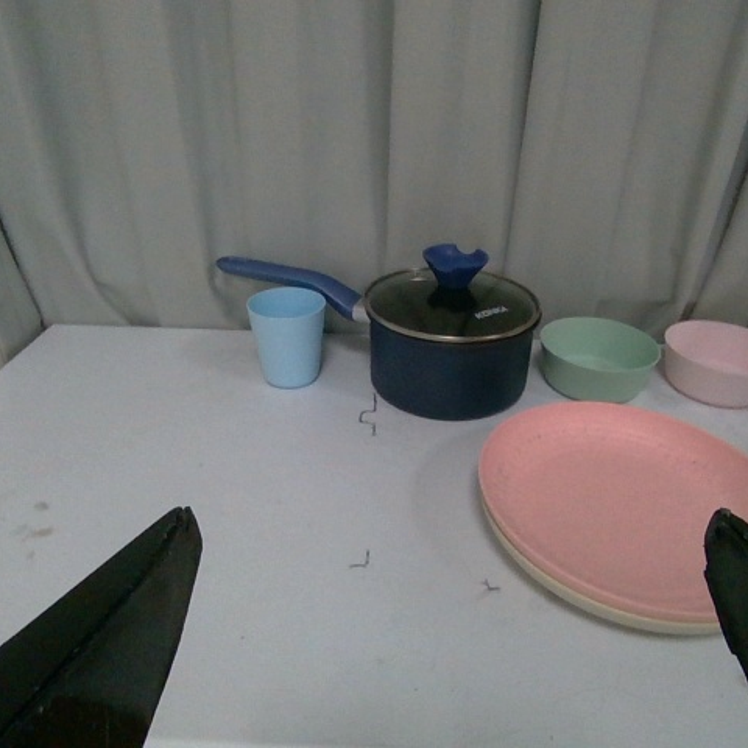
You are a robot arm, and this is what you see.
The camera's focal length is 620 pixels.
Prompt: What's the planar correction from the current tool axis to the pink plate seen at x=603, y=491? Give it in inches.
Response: You'd move 6.5 in right and 9.7 in down.

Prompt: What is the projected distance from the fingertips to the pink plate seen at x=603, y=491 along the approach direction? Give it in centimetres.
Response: The pink plate seen at x=603, y=491 is 30.0 cm ahead.

